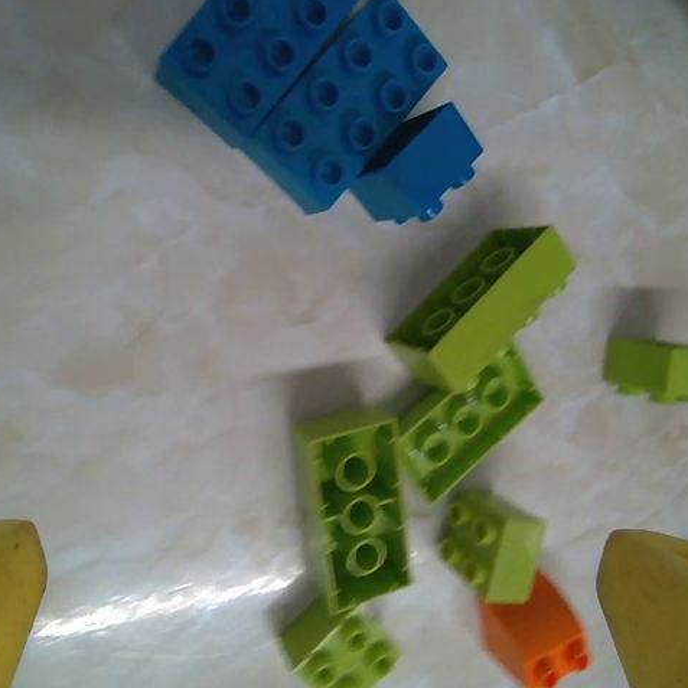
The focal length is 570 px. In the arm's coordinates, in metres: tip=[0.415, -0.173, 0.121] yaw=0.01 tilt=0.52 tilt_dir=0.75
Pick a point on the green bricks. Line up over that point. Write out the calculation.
Green bricks: at (443, 429)
Going straight down, the gripper lands at: (199, 415)
Gap right in the picture ~ 0.089 m
Gap up in the picture ~ -0.010 m
Picture right, in the arm's axes = (cos(yaw), sin(yaw)) = (cos(0.01), sin(0.01)) = (1.000, 0.010)
Picture up, in the arm's axes = (-sin(yaw), cos(yaw)) = (-0.010, 1.000)
Move = gap right * picture right + gap up * picture up = 0.089 * (1.000, 0.010) + (-0.010) * (-0.010, 1.000) = (0.089, -0.009) m
New position = tip + move = (0.415, -0.173) + (0.089, -0.009) = (0.504, -0.182) m
Distance to move = sqrt(0.089**2 + (-0.009)**2) = 0.089 m
Lined up before moving (within 0.02 m)? 0.089 >= 0.02, so no
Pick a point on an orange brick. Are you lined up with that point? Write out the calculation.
Orange brick: at (537, 638)
Going straight down, the gripper lands at: (199, 415)
Gap right in the picture ~ 0.128 m
Gap up in the picture ~ -0.096 m
Picture right, in the arm's axes = (cos(yaw), sin(yaw)) = (cos(0.01), sin(0.01)) = (1.000, 0.010)
Picture up, in the arm's axes = (-sin(yaw), cos(yaw)) = (-0.010, 1.000)
Move = gap right * picture right + gap up * picture up = 0.128 * (1.000, 0.010) + (-0.096) * (-0.010, 1.000) = (0.129, -0.095) m
New position = tip + move = (0.415, -0.173) + (0.129, -0.095) = (0.544, -0.268) m
Distance to move = sqrt(0.129**2 + (-0.095)**2) = 0.160 m
Lined up (within 0.02 m)? 0.160 >= 0.02, so no
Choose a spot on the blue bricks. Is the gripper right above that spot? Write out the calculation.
Blue bricks: at (313, 90)
Going straight down, the gripper lands at: (199, 415)
Gap right in the picture ~ 0.029 m
Gap up in the picture ~ 0.101 m
Picture right, in the arm's axes = (cos(yaw), sin(yaw)) = (cos(0.01), sin(0.01)) = (1.000, 0.010)
Picture up, in the arm's axes = (-sin(yaw), cos(yaw)) = (-0.010, 1.000)
Move = gap right * picture right + gap up * picture up = 0.029 * (1.000, 0.010) + 0.101 * (-0.010, 1.000) = (0.028, 0.101) m
New position = tip + move = (0.415, -0.173) + (0.028, 0.101) = (0.443, -0.072) m
Distance to move = sqrt(0.028**2 + 0.101**2) = 0.105 m
Lined up (within 0.02 m)? 0.105 >= 0.02, so no
